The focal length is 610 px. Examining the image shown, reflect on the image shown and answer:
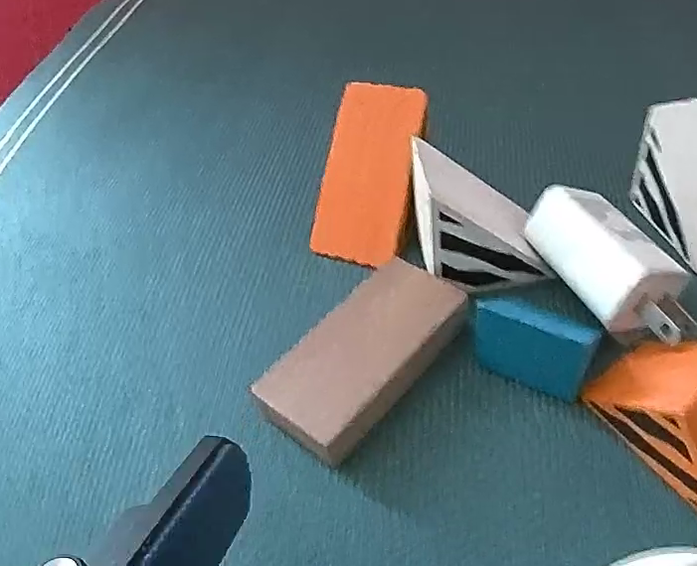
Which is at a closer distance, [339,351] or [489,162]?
[339,351]

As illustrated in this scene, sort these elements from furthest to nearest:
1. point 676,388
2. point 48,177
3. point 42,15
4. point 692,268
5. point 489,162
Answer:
1. point 42,15
2. point 48,177
3. point 489,162
4. point 692,268
5. point 676,388

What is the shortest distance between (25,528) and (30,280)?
10.1cm

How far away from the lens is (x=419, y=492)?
0.14 meters

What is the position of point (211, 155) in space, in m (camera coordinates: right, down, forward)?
(-0.061, -0.053, 0.256)

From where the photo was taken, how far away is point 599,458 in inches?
5.63

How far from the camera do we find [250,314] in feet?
0.63

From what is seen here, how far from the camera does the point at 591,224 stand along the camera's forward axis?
0.532ft

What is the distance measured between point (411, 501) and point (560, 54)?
0.25 meters

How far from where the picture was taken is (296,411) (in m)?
0.15

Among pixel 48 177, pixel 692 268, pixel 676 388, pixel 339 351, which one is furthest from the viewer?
pixel 48 177

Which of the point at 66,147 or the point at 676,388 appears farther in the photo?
the point at 66,147

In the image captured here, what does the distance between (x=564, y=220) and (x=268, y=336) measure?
0.310 feet

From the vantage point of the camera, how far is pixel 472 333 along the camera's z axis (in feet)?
0.58

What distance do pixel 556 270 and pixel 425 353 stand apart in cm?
4.8

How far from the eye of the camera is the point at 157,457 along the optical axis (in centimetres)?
16.2

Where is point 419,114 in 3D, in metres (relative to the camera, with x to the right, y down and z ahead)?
(0.021, -0.054, 0.191)

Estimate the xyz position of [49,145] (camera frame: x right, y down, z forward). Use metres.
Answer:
(-0.158, -0.067, 0.285)

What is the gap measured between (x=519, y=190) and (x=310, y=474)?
12.9 cm

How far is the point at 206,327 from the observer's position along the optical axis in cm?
19.2

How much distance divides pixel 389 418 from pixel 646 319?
76mm

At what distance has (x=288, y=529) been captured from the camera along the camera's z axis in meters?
0.14

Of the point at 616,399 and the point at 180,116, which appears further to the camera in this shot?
the point at 180,116
